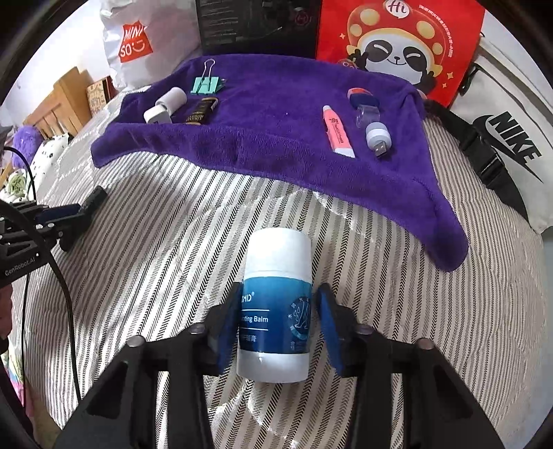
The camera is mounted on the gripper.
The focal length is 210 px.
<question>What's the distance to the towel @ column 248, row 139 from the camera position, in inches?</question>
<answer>5.3</answer>
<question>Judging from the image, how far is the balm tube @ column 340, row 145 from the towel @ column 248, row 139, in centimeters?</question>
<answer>7.6</answer>
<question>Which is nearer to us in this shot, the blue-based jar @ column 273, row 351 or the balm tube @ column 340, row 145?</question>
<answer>blue-based jar</answer>
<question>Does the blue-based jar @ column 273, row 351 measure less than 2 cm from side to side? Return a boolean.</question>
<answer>false</answer>
